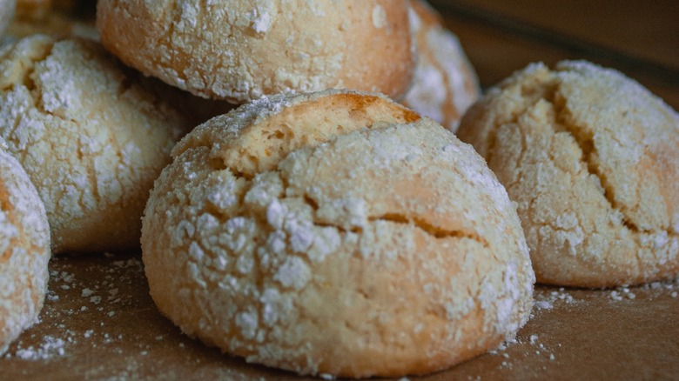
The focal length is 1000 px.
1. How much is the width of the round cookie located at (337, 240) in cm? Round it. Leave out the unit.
5
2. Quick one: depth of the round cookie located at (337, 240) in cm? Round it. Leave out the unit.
12
